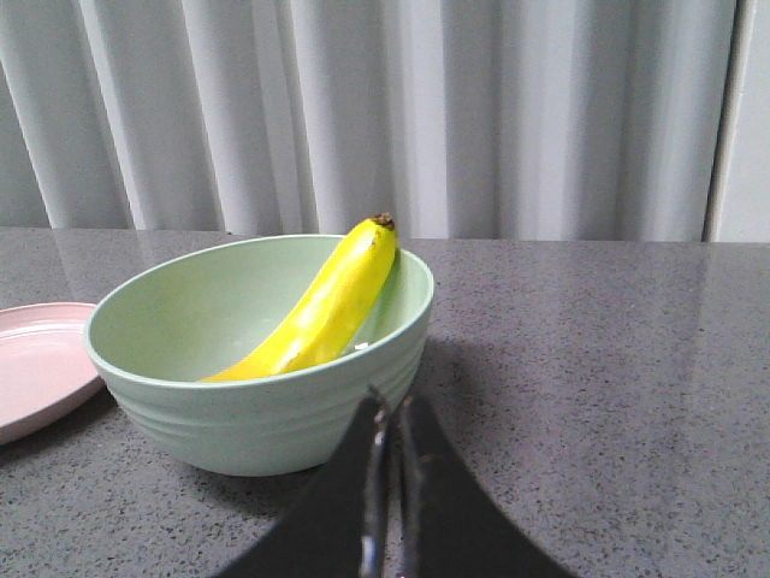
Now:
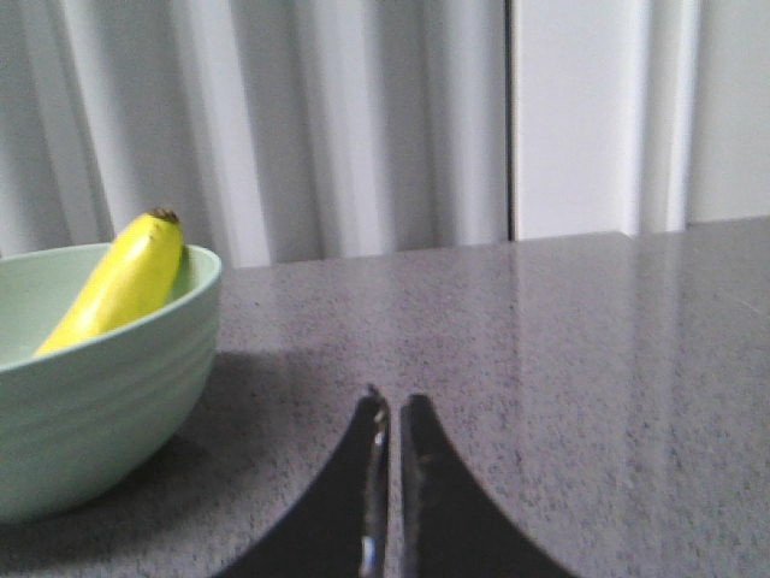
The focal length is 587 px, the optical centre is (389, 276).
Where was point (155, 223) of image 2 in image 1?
[377, 230]
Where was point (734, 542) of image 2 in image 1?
out of view
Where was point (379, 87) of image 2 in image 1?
[585, 73]
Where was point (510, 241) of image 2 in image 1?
[705, 243]
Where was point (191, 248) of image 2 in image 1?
[403, 252]
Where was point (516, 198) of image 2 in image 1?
[721, 198]
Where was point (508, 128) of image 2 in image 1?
[724, 122]
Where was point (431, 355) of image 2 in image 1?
[612, 373]
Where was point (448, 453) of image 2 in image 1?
on the gripper
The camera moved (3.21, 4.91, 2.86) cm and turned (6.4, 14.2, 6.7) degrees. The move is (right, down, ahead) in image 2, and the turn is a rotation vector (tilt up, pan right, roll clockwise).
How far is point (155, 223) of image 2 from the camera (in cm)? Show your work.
Same point in image 1: (377, 230)
Lens distortion: small
With the camera's turn undone = (377, 230) rotated by (-6.4, -14.2, -6.7) degrees = (226, 306)
Shift in y = 306 − 223 = 83 px
Pixels from centre = 306 − 276 = 30 px
Depth = (focal length × move down − pixels from centre × move ahead) / shift = (587 × 4.91 − 30 × 2.86) / 83 = (2882.17 − 85.8) / 83 = 2796.37 / 83 = 33.7 cm
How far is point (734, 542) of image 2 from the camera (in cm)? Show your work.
Same point in image 1: out of view, so can't triangulate
Depth ≈ 22.9 cm
